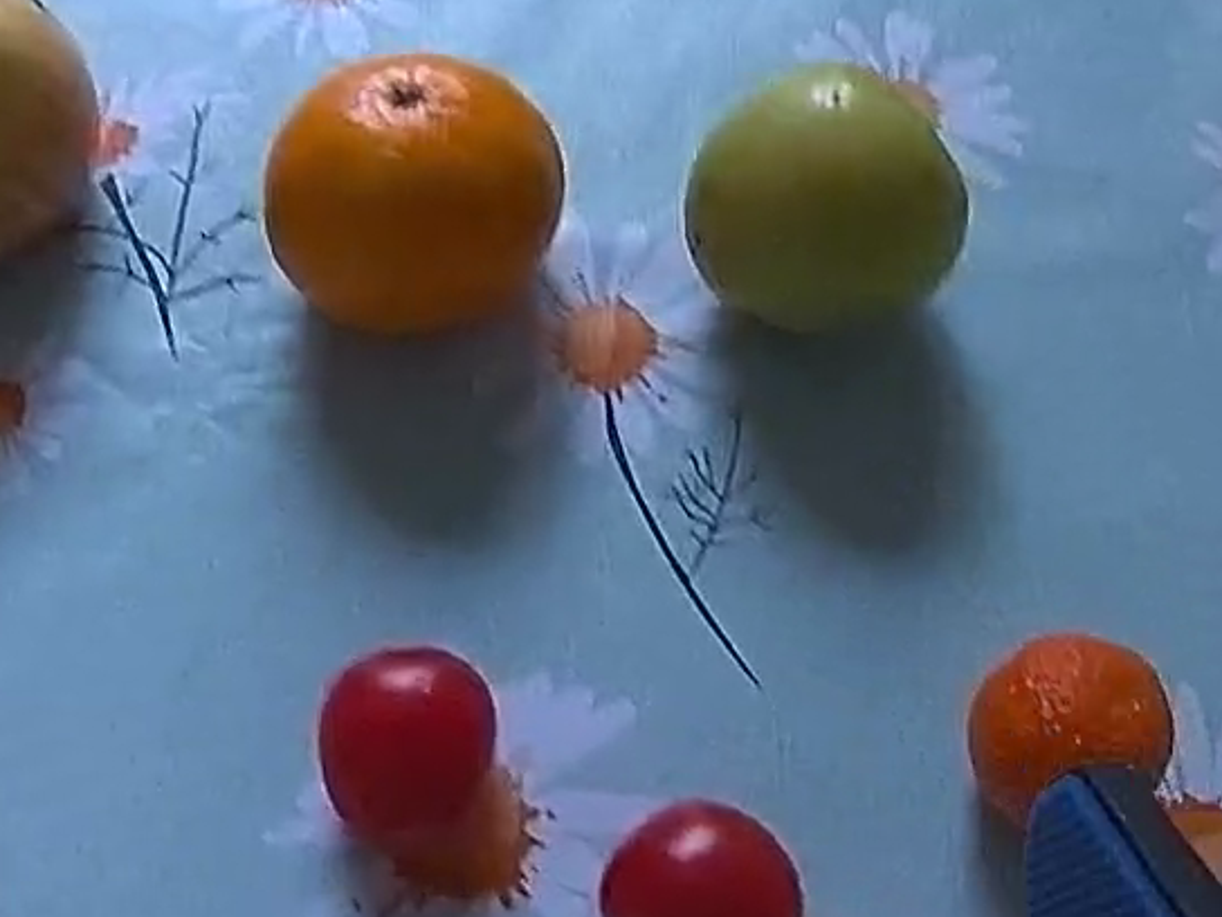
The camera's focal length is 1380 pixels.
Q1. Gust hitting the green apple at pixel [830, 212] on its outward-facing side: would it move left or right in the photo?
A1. Left.

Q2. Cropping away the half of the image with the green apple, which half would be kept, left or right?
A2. Left.

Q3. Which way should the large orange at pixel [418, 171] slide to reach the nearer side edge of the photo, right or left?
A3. Left.

